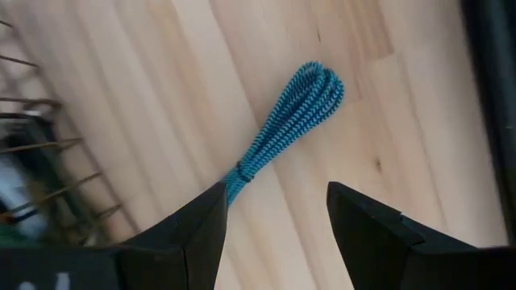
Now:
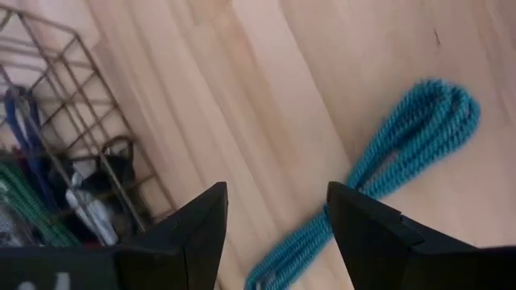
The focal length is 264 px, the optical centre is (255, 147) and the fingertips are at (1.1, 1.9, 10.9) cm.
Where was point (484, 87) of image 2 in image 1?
[347, 70]
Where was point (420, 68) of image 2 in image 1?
[306, 55]
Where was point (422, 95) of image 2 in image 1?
[305, 75]
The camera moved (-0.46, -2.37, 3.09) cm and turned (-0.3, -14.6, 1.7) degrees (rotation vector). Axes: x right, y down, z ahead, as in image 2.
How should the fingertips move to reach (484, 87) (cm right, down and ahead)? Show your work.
Same point in image 1: (347, 70)
Lens distortion: small
With the camera's turn undone = (347, 70) rotated by (0.3, 14.6, -1.7) degrees = (429, 54)
Disparity in x = 429 - 484 = -55 px
Pixels from centre = 429 - 255 = 174 px
Depth = (focal length * move right - pixels from centre * move ahead) / disparity = (264 * (-0.46) - 174 * 3.09) / (-55) = (-121.44 - 537.66) / (-55) = -659.1 / (-55) = 12.0 cm
Right of the camera: about 10.6 cm
Down from the camera: about -2.8 cm
From the fingertips = (right, down, depth) - fingertips = (10.6, -2.8, 12.0) - (1.1, 1.9, 10.9) = (9.5, -4.7, 1.1) cm
Between the fingers? no
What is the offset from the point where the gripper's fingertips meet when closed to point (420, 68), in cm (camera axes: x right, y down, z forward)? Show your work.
Same point in image 1: (306, 55)
Lens distortion: small
With the camera's turn undone = (306, 55) rotated by (0.3, 14.6, -1.7) degrees = (378, 43)
Disparity in x = 378 - 420 = -42 px
Pixels from centre = 378 - 255 = 123 px
Depth = (focal length * move right - pixels from centre * move ahead) / disparity = (264 * (-0.46) - 123 * 3.09) / (-42) = (-121.44 - 380.07) / (-42) = -501.51 / (-42) = 11.9 cm
Right of the camera = (x - centre x) * depth / focal length = (420 - 255) * 11.9 / 264 = 7.4 cm
Down from the camera = (y - centre y) * depth / focal length = (68 - 147) * 11.9 / 264 = -3.6 cm
From the fingertips = (right, down, depth) - fingertips = (7.4, -3.6, 11.9) - (1.1, 1.9, 10.9) = (6.3, -5.5, 1.0) cm
Between the fingers? no
